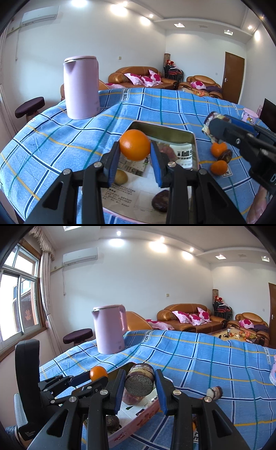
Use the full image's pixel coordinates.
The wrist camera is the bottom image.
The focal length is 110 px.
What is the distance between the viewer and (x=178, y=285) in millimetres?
2565

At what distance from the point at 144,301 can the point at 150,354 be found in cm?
226.4

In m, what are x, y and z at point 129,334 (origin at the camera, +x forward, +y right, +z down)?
(0.581, -0.057, -0.054)

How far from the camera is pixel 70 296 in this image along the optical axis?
1.739 m

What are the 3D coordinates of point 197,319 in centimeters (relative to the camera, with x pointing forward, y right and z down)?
(223.0, 140.1, -60.6)

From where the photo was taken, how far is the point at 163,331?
0.492 m

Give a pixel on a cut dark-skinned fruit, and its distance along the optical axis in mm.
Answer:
(140, 380), 109 mm

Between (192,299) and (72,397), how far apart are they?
3642 millimetres

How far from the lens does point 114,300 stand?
7.055 feet

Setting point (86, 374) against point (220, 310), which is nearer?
point (86, 374)

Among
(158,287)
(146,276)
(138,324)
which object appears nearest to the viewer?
(138,324)

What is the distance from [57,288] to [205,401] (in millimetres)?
2674

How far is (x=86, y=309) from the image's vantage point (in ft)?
6.474

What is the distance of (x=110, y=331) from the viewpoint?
44.1 cm

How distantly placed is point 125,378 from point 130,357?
30.2 centimetres

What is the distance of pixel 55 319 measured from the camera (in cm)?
173.5

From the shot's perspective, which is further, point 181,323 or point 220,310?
point 220,310

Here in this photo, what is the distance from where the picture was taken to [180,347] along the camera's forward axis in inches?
16.10
